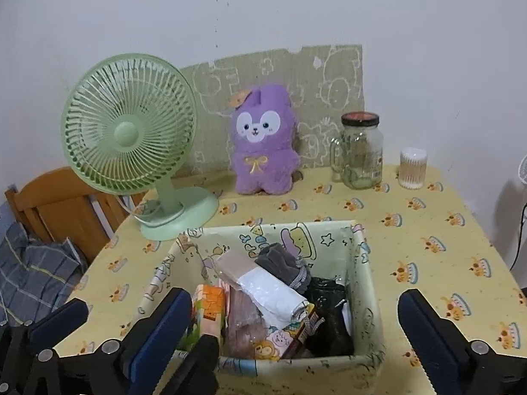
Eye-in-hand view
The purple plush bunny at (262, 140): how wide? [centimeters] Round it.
About 13 cm.
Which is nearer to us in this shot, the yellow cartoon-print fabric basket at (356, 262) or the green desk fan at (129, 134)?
The yellow cartoon-print fabric basket.
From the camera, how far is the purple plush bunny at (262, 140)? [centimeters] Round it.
About 48 cm.
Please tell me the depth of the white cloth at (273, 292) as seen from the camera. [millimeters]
About 213 mm.
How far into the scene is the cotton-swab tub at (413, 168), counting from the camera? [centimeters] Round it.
About 47 cm.
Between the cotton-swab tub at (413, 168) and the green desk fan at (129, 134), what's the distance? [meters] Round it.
About 0.49 m.
